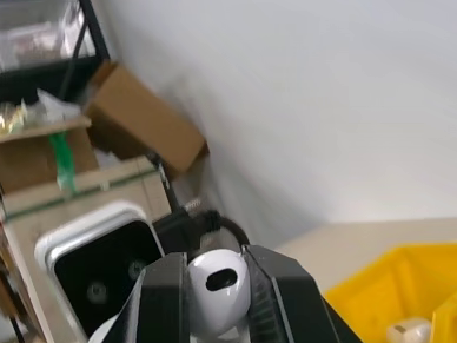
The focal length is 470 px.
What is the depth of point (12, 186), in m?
1.036
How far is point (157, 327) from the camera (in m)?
0.068
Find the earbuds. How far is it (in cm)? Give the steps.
Pixel: (219, 288)
Endpoints: (218, 250), (221, 334)
Span in the image = √((221 − 218)² + (334 − 250)²) = 84 px
Actual span ≈ 1.7 cm
Distance from the camera = focal length × actual span / span in the image = 470 × 1.7 / 84 = 9.5 cm
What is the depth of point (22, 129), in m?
1.014
